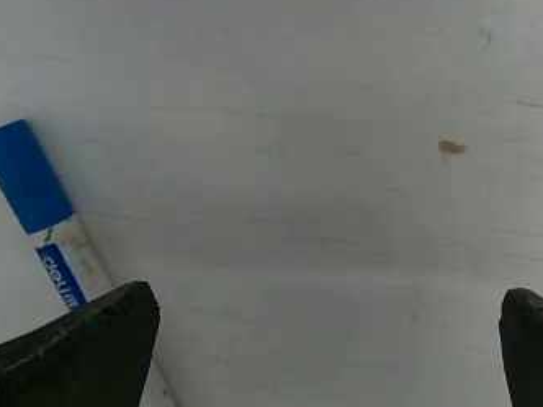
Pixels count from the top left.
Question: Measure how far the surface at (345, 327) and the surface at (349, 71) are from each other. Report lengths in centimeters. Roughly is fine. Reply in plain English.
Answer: Measured in 3D, the distance from the surface at (345, 327) to the surface at (349, 71) is 8 cm.

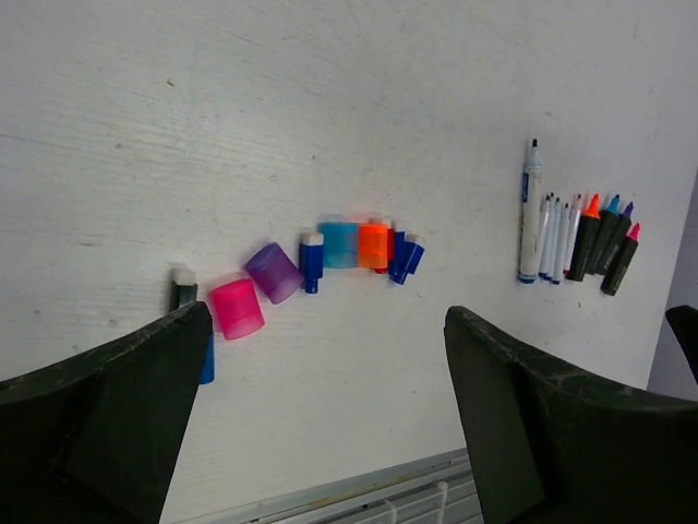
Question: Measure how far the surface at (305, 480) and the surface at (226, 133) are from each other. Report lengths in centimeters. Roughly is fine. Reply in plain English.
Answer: Measured in 3D, the distance from the surface at (305, 480) to the surface at (226, 133) is 26 cm.

